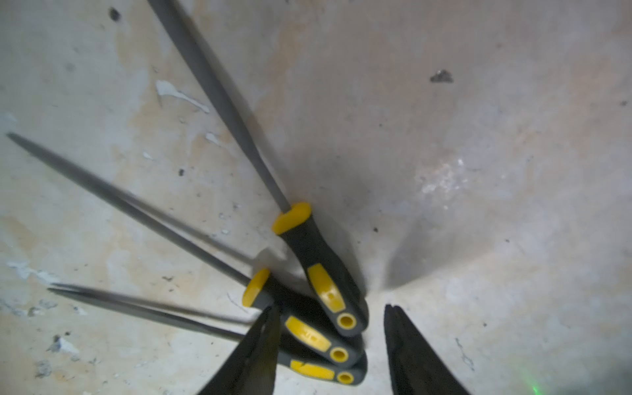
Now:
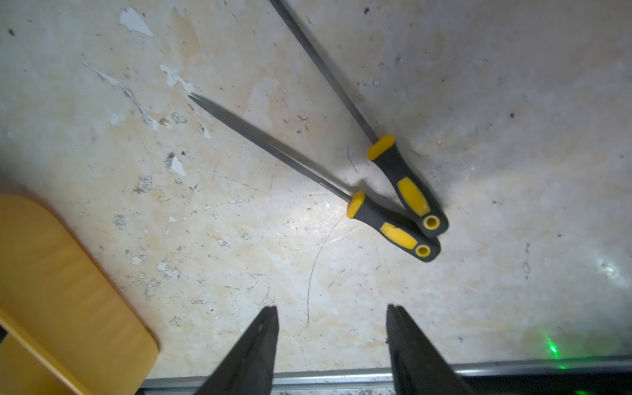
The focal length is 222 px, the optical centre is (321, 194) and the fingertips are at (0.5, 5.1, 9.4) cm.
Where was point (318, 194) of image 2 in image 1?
[219, 340]
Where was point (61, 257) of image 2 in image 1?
out of view
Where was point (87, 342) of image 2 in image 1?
out of view
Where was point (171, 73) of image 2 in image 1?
[21, 267]
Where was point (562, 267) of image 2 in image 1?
[503, 352]
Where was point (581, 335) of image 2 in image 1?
out of view
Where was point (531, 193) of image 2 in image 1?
[434, 293]
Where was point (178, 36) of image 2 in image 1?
[11, 233]
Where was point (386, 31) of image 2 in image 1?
[211, 185]
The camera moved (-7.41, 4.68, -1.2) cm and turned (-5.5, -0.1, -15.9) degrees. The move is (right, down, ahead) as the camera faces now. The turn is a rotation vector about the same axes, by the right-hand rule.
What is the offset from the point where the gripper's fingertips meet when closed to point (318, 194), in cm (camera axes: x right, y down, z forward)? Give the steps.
In image 1: (219, 340)
Lens distortion: small
Corrected for the turn = (219, 340) rotated by (5.5, 0.1, 15.9) degrees = (193, 280)
Parallax in x = 193 - 318 = -125 px
Pixels from centre = 193 - 321 = -128 px
Depth = (focal length * move right - pixels from centre * move ahead) / parallax = (222 * (-7.41) - (-128) * (-1.2)) / (-125) = (-1645.02 - 153.6) / (-125) = -1798.62 / (-125) = 14.4 cm
Right of the camera = (x - centre x) * depth / focal length = (318 - 321) * 14.4 / 222 = -0.2 cm
Down from the camera = (y - centre y) * depth / focal length = (194 - 194) * 14.4 / 222 = 0.0 cm
Offset = (right, down, depth) - fingertips = (-0.2, 0.0, 14.4) - (0.5, 5.1, 9.4) = (-0.7, -5.1, 5.0) cm
If I closed now, would that point be between the fingertips? no
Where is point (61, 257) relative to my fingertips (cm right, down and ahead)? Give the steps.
In image 1: out of view, so can't triangulate
Estimated depth: about 19.1 cm
Right of the camera: about -22.6 cm
Down from the camera: about 5.1 cm
Offset = (right, down, depth) - fingertips = (-22.6, 5.1, 19.1) - (0.5, 5.1, 9.4) = (-23.1, 0.0, 9.7) cm
If I closed now, would that point be between the fingertips? no
